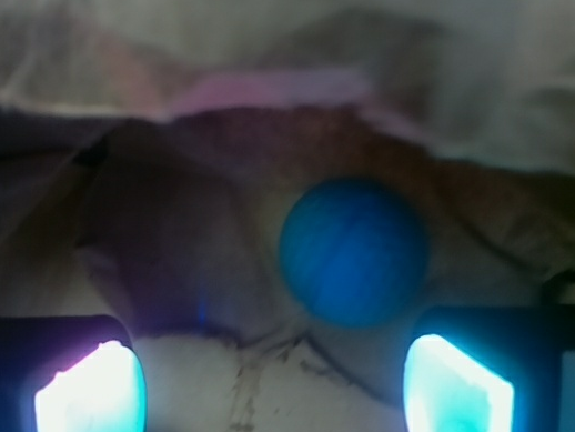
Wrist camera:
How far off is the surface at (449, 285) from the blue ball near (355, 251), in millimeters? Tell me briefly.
My estimate is 45 mm.
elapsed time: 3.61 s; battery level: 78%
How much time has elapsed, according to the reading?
The elapsed time is 3.61 s.
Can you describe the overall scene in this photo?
A blue ball sits in a dim, shadowy space beneath what looks like a pale, draped sheet. Two dark gripper fingers with brightly glowing cyan and white areas reach in from the bottom corners. The surface around the ball is uneven, with brownish and greyish patches.
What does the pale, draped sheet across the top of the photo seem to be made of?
Fabric or paper, it seems.
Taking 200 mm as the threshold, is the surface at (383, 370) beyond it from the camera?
Nope.
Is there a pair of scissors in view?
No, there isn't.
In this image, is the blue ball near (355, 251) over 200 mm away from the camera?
Nope.
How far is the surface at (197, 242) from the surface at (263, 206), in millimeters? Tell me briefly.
That's roughly 24 mm.
